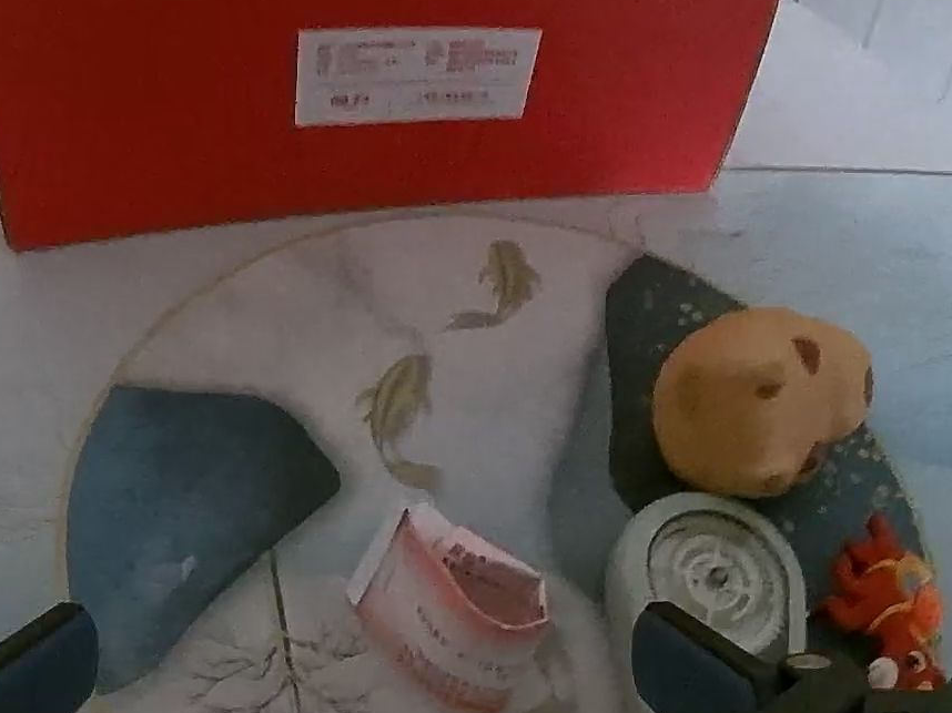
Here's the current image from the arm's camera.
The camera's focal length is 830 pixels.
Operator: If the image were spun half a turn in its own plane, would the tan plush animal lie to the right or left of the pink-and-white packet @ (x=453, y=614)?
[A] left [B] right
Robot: [A]
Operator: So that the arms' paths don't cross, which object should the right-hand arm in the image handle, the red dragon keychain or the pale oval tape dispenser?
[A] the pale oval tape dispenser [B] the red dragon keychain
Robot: [B]
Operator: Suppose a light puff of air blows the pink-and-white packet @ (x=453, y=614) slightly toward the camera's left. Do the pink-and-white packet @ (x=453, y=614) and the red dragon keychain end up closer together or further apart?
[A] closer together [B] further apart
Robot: [B]
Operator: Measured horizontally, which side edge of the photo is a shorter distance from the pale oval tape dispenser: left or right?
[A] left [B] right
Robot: [B]
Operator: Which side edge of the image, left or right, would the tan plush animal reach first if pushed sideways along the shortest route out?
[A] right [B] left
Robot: [A]
